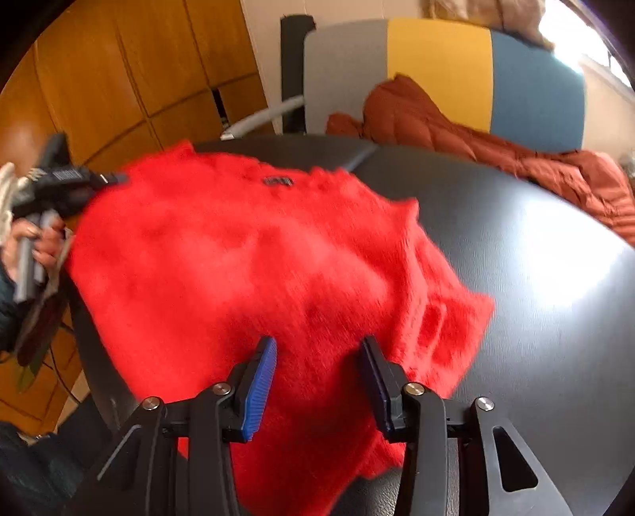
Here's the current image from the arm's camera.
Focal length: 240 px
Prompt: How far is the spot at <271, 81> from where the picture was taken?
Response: about 1.113 metres

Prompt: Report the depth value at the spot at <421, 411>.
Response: about 0.064 metres

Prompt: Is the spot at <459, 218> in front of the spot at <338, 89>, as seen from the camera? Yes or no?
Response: yes

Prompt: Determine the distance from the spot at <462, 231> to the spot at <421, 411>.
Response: about 0.211 metres

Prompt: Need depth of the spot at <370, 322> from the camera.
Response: about 0.128 metres

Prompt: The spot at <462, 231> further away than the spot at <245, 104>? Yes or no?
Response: no

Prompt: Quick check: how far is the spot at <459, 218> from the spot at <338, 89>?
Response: about 0.869 metres

